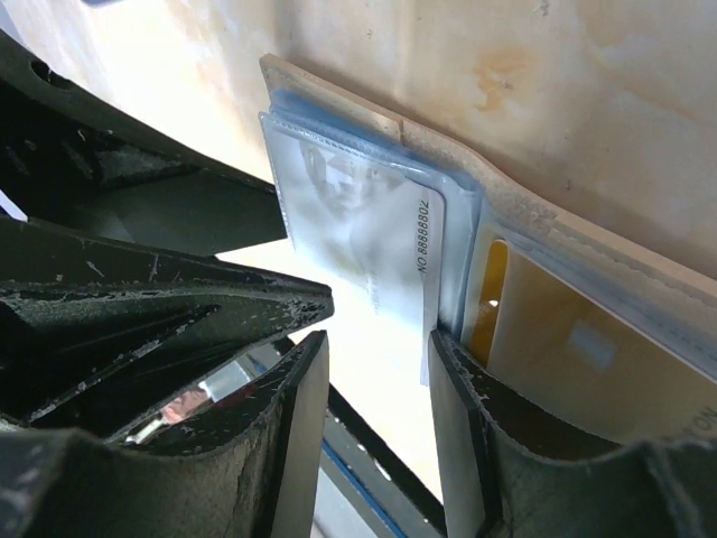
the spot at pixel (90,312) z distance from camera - 11.1 cm
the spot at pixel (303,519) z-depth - 10.0 cm
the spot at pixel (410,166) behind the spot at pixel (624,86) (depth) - 3.8 cm
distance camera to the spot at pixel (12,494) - 3.2 cm
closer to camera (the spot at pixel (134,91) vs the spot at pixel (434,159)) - The spot at pixel (434,159)
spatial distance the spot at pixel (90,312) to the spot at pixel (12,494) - 8.8 cm
